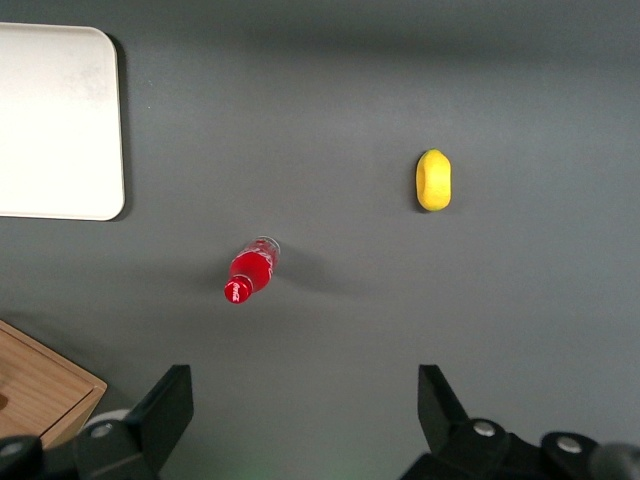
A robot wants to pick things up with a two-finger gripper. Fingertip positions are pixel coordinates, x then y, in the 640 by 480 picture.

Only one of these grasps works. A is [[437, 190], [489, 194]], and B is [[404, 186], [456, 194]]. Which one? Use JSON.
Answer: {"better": "B", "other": "finger_hits_object"}

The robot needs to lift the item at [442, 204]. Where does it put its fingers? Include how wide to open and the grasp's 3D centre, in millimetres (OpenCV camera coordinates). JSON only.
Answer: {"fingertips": [[400, 183], [461, 174]], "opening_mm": 88, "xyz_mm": [153, -88, 553]}

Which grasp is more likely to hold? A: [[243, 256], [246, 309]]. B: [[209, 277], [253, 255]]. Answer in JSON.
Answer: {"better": "A", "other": "slips"}

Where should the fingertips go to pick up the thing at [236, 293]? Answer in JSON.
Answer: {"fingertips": [[224, 270], [261, 295]]}

